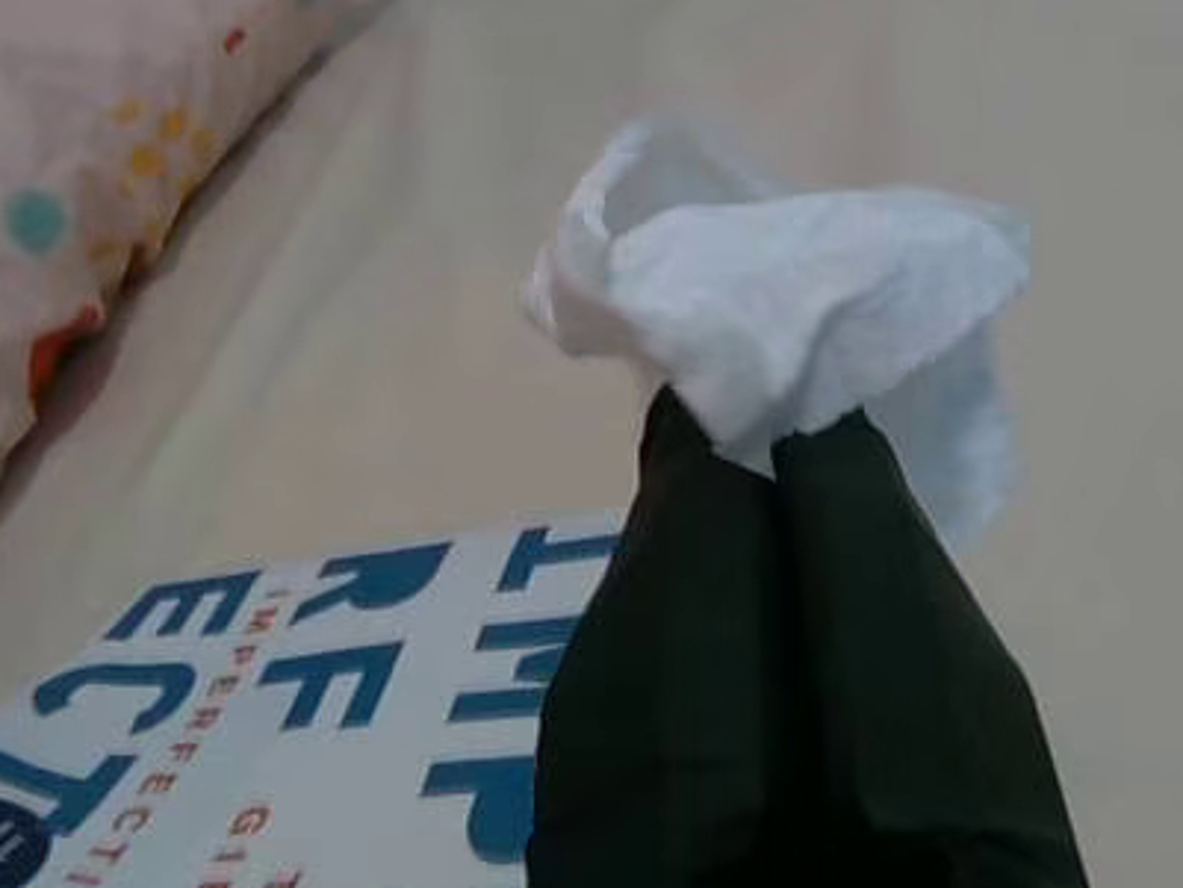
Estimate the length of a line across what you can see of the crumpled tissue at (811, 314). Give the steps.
True size ≈ 4.2 cm
Edge pixels: (560, 220), (999, 384)
Apparent size = √((999 - 560)² + (384 - 220)²) = 469 px
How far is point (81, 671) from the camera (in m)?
0.304
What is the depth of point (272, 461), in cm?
38.6
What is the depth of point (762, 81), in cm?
45.8
